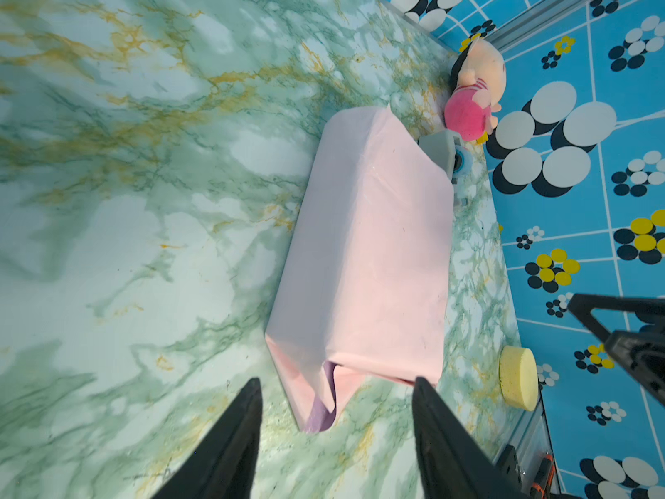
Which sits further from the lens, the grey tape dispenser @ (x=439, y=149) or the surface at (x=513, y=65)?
The surface at (x=513, y=65) is further away.

